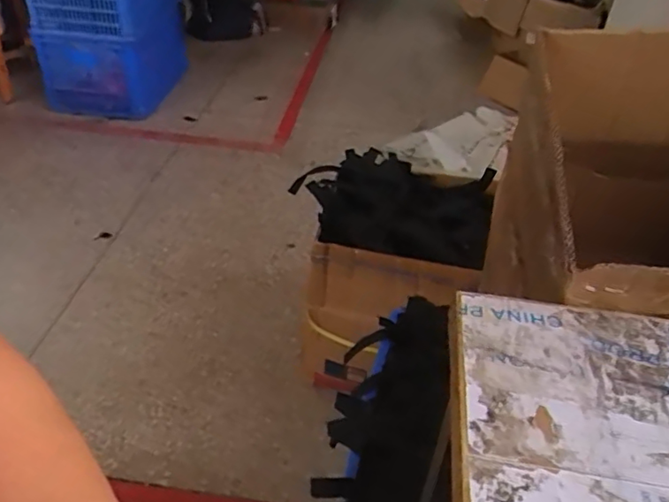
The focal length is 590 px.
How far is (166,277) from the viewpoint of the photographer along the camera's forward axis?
1.594 metres

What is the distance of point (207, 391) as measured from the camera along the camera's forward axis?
1.298 meters

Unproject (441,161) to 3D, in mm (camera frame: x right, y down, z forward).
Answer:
(363, -304, 1998)

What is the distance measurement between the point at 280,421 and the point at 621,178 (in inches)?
31.69

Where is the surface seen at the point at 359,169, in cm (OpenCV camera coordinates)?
(5.2, -17.2, 124.1)

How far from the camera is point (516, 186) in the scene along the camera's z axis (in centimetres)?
69.6

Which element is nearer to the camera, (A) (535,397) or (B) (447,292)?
(A) (535,397)

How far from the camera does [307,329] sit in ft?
4.078

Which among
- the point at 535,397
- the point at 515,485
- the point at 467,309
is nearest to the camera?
the point at 515,485

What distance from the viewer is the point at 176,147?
1.971 m

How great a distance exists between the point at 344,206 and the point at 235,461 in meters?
0.556

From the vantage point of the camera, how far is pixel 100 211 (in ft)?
5.892

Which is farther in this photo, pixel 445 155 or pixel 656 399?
pixel 445 155

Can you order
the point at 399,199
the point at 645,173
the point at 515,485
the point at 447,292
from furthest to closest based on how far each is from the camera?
the point at 399,199, the point at 447,292, the point at 645,173, the point at 515,485

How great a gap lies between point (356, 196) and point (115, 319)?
27.57 inches

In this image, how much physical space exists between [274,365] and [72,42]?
1491 millimetres

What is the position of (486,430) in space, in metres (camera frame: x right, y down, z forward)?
(0.098, 0.117, 0.382)

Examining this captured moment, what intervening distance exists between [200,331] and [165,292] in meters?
0.195

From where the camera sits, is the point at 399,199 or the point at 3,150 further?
the point at 3,150

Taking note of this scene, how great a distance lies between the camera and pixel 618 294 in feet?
1.529

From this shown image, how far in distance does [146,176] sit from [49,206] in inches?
12.36

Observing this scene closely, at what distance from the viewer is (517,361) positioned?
432 millimetres

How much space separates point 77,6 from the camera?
2.022 m
